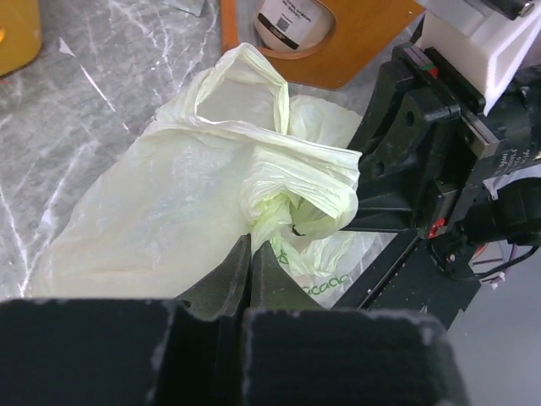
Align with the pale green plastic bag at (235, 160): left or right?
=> Left
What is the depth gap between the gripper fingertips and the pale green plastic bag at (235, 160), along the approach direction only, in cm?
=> 5.3cm
